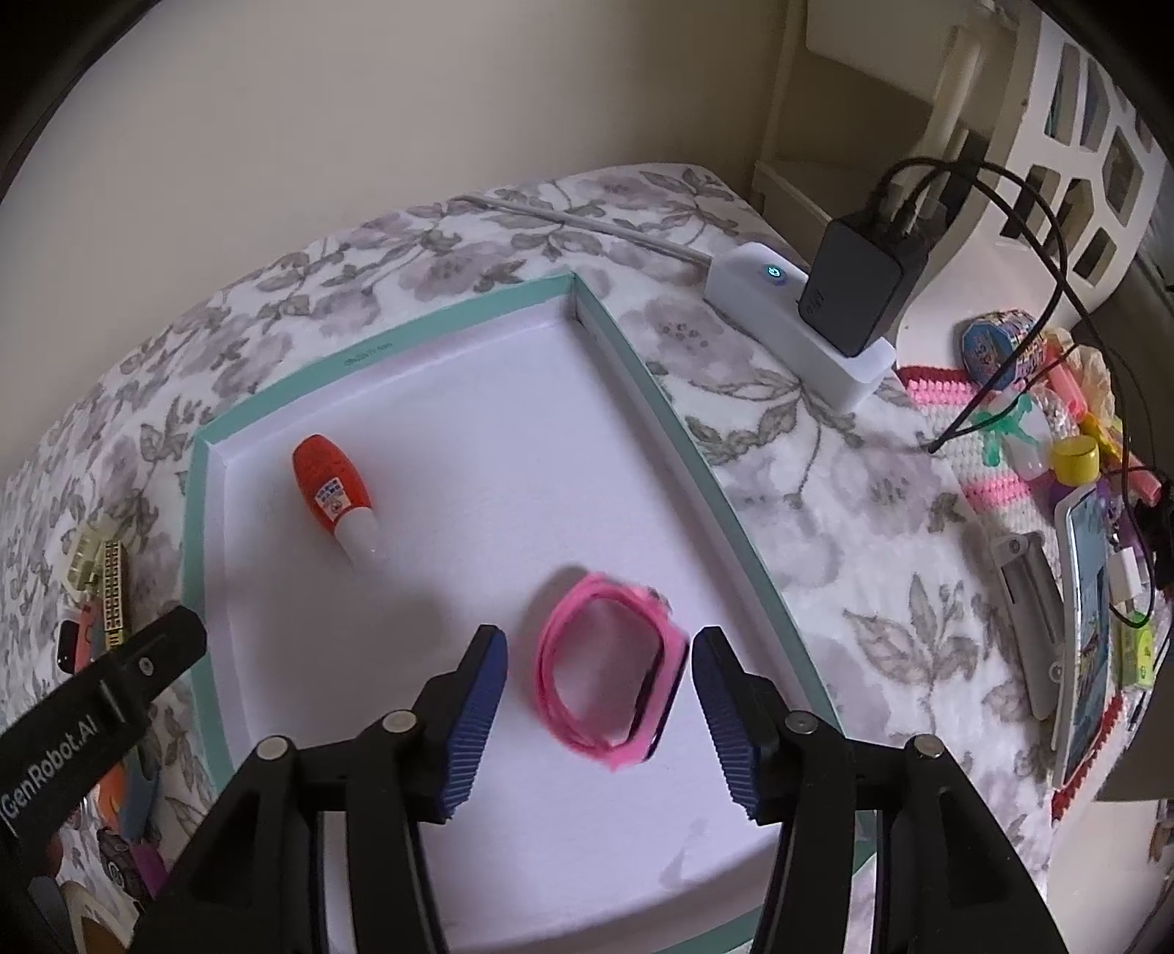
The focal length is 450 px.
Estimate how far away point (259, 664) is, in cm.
15.6
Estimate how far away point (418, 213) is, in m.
0.298
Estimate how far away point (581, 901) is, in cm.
12.3
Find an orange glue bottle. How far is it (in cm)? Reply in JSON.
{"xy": [332, 488], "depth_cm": 16.8}
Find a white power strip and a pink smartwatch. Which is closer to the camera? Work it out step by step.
White power strip: pixel (752, 282), depth: about 21.7 cm
Pink smartwatch: pixel (658, 690), depth: about 13.9 cm
Depths: 13.9 < 21.7
Closer to the camera: pink smartwatch
